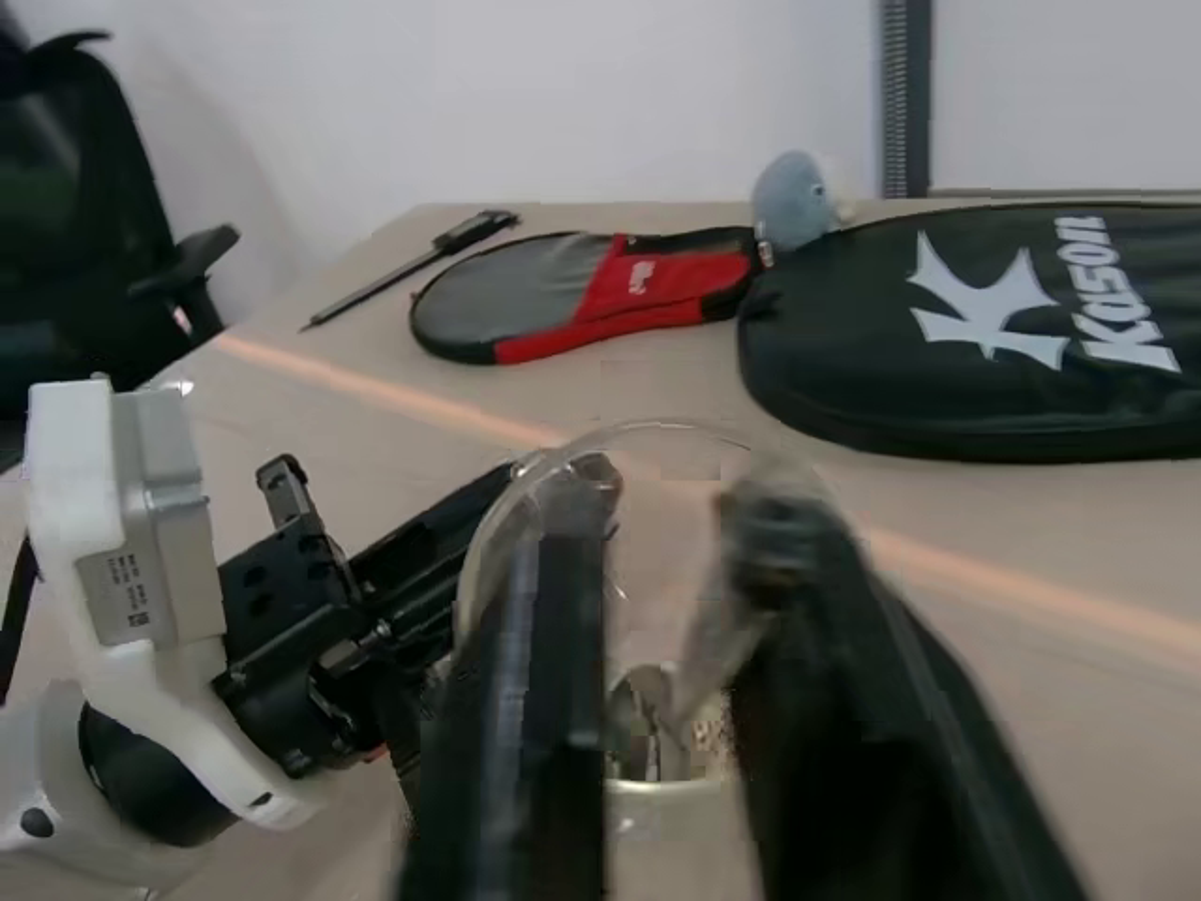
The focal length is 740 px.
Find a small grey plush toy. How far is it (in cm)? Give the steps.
Pixel: (798, 205)
Edge pixels: (754, 222), (829, 180)
Size in the image = √((829 - 754)² + (222 - 180)²) = 86 px
Physical size ≈ 5.5 cm
Depth = focal length × physical size / size in the image = 740 × 5.5 / 86 = 47.3 cm
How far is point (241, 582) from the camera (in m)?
0.18
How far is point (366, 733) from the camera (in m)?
0.18
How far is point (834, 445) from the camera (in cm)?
37.2
